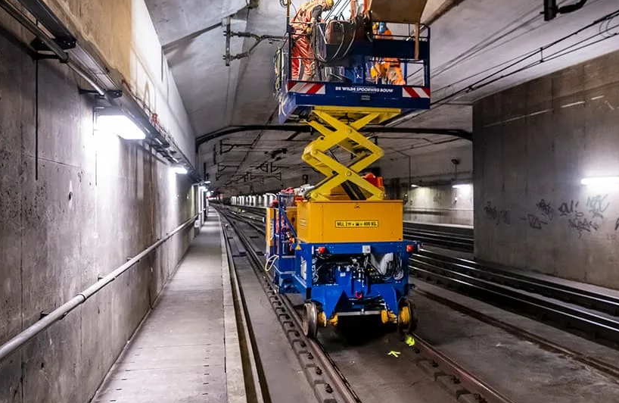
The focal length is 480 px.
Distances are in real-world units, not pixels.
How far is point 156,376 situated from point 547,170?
1101cm

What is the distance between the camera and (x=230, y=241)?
93.6ft

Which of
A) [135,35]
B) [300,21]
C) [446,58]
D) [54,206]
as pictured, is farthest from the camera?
[446,58]

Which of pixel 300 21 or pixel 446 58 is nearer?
pixel 300 21

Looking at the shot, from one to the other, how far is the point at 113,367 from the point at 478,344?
541cm

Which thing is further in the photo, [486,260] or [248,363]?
[486,260]

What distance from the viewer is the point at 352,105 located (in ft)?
23.2

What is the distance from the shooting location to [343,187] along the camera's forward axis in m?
7.84

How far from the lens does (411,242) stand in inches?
289

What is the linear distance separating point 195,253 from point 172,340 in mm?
12436

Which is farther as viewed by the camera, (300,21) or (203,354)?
(300,21)

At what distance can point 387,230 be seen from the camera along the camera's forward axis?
722cm

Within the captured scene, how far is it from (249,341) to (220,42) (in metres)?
5.96

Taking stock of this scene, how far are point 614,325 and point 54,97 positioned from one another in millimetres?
8665

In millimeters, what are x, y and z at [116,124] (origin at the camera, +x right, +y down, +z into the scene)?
(-2191, -877, 5637)

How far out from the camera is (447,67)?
39.2ft

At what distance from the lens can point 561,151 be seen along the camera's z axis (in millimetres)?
12109

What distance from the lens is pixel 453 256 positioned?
58.3 ft

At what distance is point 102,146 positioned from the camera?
5.50 m

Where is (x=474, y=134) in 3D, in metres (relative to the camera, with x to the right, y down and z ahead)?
(5.66, -2.29, 16.21)

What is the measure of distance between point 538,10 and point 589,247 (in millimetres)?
5972

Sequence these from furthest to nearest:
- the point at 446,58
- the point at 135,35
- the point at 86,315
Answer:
the point at 446,58
the point at 135,35
the point at 86,315

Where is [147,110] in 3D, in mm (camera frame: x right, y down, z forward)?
(-2532, -1435, 7744)
